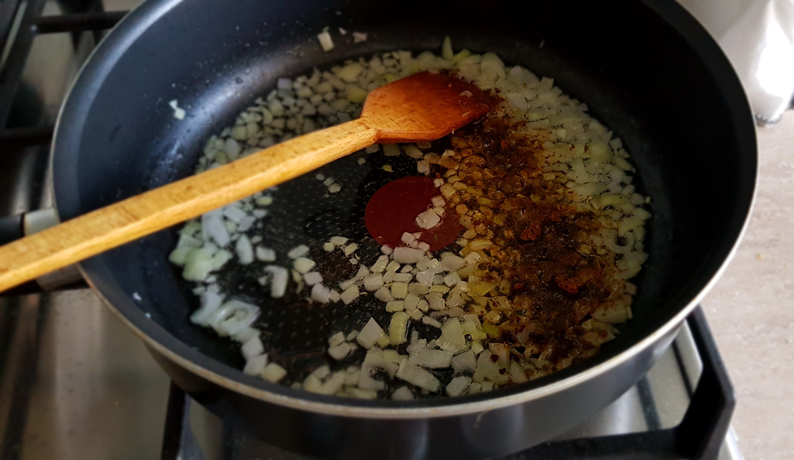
What depth does the camera see the spot at pixel (356, 171) at?
Options: 0.317 m | 0.994 m | 0.561 m | 0.179 m
0.317 m
What's the distance from my viewpoint to the wooden spatula head at (423, 108)?
Options: 0.324 m | 0.710 m | 0.219 m | 0.480 m
0.324 m
Please compare the spot at pixel (408, 163) and the spot at pixel (461, 362) and say which is nearer to the camera.
Options: the spot at pixel (408, 163) | the spot at pixel (461, 362)
the spot at pixel (461, 362)
